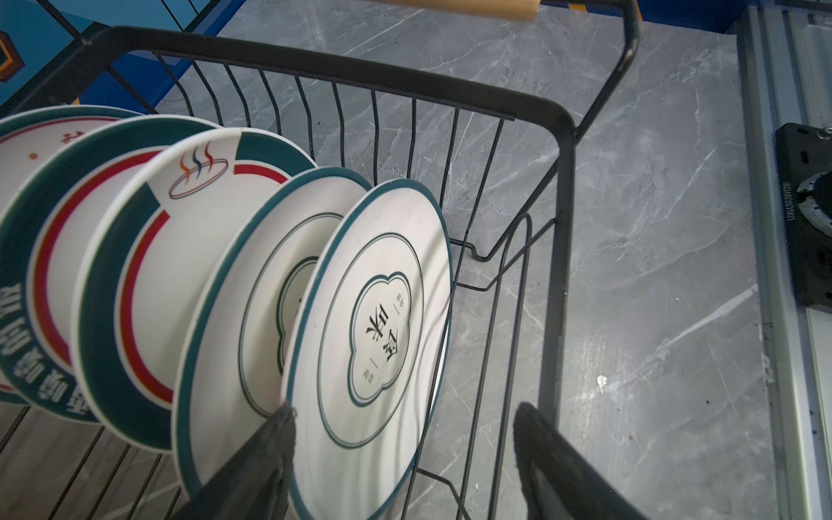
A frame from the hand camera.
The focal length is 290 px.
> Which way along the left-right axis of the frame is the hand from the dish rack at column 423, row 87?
left
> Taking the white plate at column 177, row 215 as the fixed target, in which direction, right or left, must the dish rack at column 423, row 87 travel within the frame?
left
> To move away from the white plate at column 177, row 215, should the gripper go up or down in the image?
down
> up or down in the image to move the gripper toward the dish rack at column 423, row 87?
up
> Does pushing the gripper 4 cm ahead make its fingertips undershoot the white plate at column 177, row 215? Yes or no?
yes
